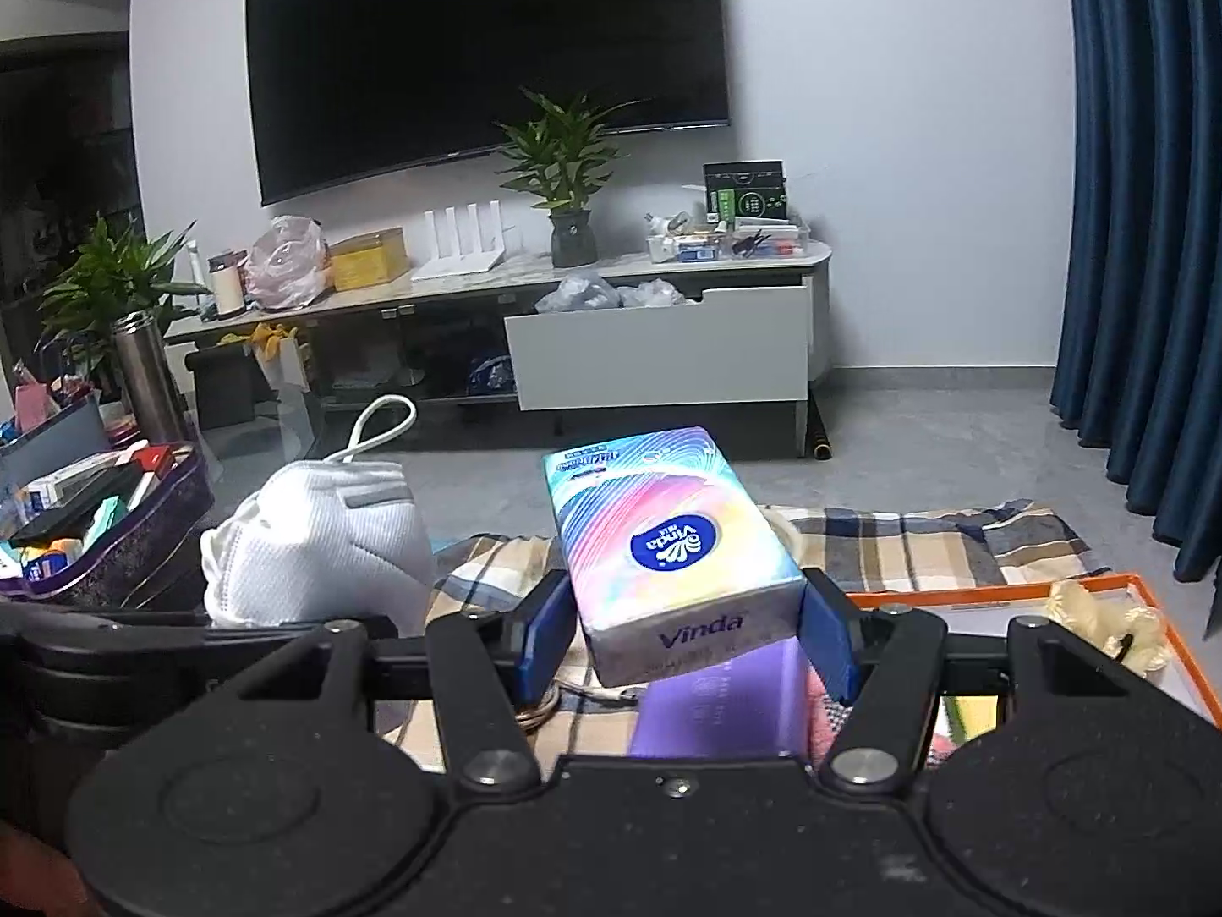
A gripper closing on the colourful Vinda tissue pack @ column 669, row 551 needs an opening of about 4.5 centimeters.
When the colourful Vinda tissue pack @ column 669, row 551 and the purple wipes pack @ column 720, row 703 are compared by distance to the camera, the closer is the colourful Vinda tissue pack.
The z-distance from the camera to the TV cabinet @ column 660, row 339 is 125.4 centimeters.
